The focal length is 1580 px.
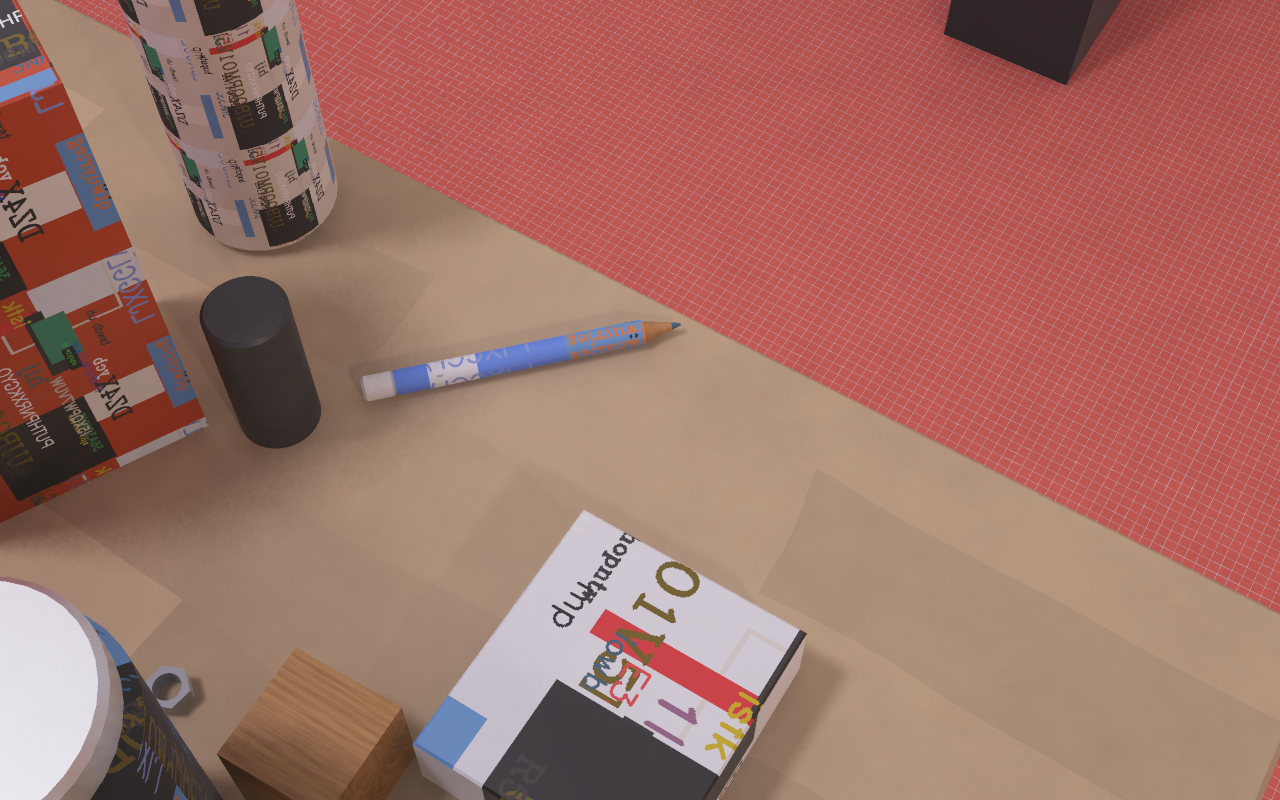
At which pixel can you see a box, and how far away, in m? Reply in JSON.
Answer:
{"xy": [612, 682], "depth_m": 0.457}

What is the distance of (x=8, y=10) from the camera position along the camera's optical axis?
0.411 metres

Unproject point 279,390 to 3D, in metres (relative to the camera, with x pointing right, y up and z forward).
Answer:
(-0.115, 0.003, 0.504)

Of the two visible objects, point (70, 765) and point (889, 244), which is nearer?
point (70, 765)

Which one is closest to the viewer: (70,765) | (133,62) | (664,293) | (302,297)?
(70,765)

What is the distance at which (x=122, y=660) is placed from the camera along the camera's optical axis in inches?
14.31

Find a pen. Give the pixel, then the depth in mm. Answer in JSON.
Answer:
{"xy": [511, 358], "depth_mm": 542}

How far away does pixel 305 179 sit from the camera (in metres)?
0.555

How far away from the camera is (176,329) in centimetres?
55.8

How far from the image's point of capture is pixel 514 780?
44.1 centimetres

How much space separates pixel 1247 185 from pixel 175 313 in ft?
4.717

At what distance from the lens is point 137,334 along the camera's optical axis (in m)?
0.483

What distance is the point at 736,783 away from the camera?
0.470 metres

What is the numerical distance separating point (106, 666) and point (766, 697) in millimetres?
191

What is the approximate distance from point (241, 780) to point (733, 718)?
141 millimetres

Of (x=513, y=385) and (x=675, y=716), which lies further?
(x=513, y=385)

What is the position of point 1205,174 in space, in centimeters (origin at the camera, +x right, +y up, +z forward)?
(61.9, 24.7, 172.9)

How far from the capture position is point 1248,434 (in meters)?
1.548

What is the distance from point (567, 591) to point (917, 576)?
116 mm
